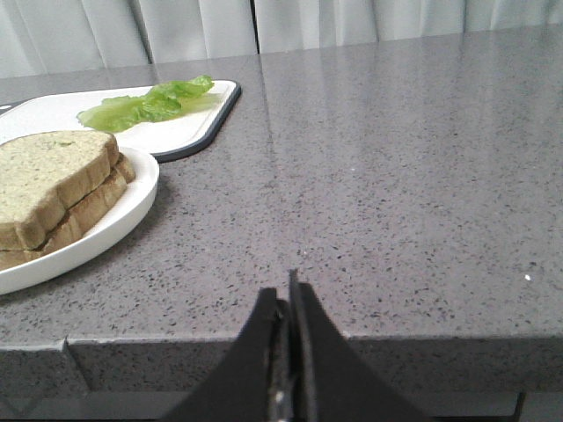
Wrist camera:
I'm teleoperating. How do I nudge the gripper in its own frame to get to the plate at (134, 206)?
left by 3.8 inches / down by 1.2 inches / forward by 6.4 inches
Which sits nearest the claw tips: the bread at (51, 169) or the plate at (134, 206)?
the plate
